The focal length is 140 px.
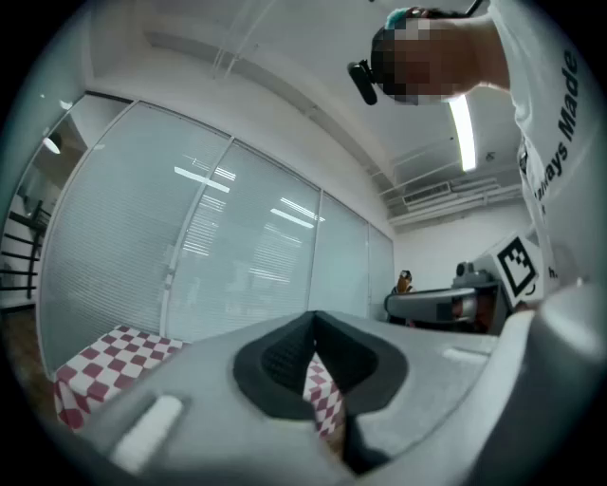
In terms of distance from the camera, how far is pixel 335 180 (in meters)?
1.849

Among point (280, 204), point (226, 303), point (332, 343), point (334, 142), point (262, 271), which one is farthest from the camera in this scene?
point (334, 142)

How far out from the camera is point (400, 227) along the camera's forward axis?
2.983m

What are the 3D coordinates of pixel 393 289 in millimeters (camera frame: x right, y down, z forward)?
(1336, 767, 1998)

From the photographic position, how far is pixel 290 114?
1.548m

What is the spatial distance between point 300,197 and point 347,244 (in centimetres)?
84.4

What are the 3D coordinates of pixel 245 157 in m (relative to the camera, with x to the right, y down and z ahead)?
(-0.571, -0.766, 1.133)

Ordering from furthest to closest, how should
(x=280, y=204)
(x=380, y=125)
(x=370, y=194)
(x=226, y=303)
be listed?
(x=370, y=194) → (x=380, y=125) → (x=280, y=204) → (x=226, y=303)

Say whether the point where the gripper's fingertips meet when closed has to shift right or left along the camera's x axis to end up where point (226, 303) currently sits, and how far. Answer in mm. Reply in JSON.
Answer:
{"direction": "left", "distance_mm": 571}

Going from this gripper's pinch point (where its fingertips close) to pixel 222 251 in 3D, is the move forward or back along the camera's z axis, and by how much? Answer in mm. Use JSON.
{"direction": "forward", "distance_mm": 811}

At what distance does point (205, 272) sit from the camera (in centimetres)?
82.2

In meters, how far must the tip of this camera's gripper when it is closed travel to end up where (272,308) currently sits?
1.102

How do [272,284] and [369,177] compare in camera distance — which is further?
[369,177]

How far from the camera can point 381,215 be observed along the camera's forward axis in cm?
263.0

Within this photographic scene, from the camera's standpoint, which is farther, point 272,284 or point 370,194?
point 370,194

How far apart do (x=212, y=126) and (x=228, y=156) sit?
0.336m

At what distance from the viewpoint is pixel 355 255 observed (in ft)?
6.111

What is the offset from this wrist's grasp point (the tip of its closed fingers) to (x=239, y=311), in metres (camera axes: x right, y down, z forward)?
(-0.497, 0.451, 0.796)

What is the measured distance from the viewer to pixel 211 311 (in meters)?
0.792

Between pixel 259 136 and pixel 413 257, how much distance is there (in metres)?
3.279

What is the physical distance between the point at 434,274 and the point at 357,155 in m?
2.665

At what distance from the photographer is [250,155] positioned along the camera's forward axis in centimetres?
117.2

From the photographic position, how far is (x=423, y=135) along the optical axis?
1515mm

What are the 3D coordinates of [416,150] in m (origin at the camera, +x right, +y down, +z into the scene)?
(1.789, -1.496, 1.784)

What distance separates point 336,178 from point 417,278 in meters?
2.413

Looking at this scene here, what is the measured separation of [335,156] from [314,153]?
0.472 meters

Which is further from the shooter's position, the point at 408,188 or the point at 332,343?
the point at 408,188
